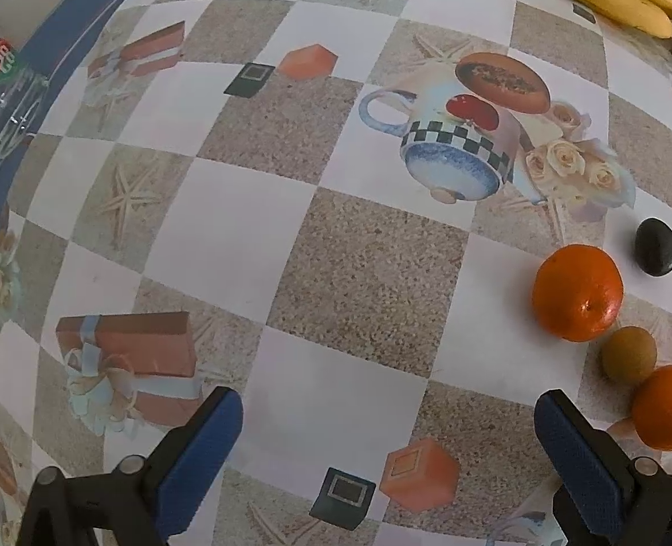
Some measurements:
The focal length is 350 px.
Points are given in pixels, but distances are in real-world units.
how far apart the point at (367,263) and the point at (190,56) 7 inches.
How far from the camera would you say the point at (319,260) is? 6 inches.
How much distance separates the camera from the point at (529,14)? 6 inches.
Distance of the point at (367,263) from the lens? 5 inches.
What is the depth value of the point at (546,327)? 4 inches.
How far from the point at (546,327) is the point at (319,260)? 4 inches.
Please determine whether the point at (190,56) is closer to the camera than the point at (588,491). Yes or no? No.
Are the camera and the point at (421,401) more than 10 inches apart? Yes or no? No.
